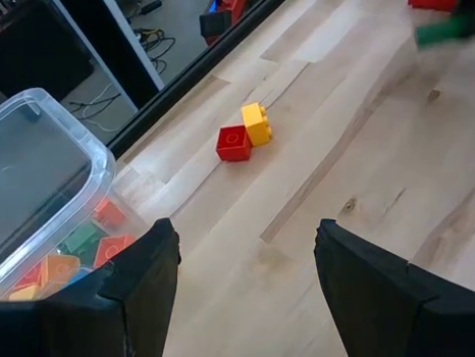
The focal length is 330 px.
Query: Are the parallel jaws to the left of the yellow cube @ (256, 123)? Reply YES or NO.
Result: YES
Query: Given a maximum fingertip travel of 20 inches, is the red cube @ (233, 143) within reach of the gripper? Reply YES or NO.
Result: YES
